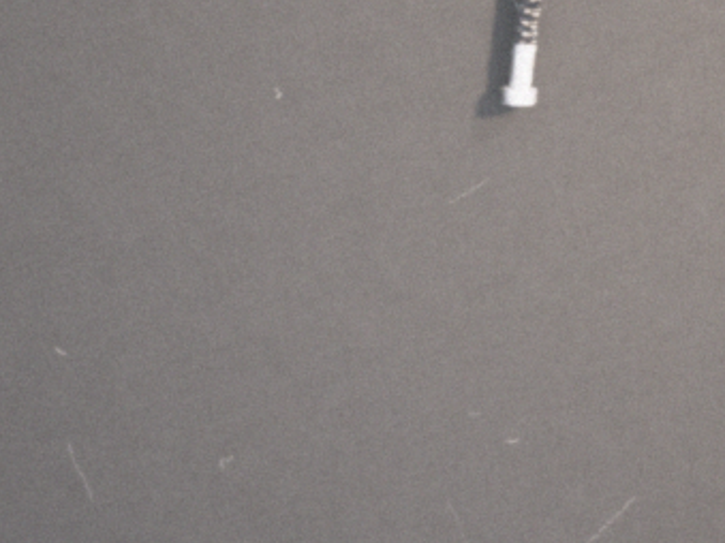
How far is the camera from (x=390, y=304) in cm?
39.5

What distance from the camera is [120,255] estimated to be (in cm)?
37.9

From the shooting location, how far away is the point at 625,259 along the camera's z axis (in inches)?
15.43

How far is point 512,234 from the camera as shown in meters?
0.384

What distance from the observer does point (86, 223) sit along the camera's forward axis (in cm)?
37.2

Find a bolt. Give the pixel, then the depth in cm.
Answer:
[522,50], 34.0 cm

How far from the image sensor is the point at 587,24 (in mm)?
350

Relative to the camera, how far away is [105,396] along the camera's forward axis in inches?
16.05
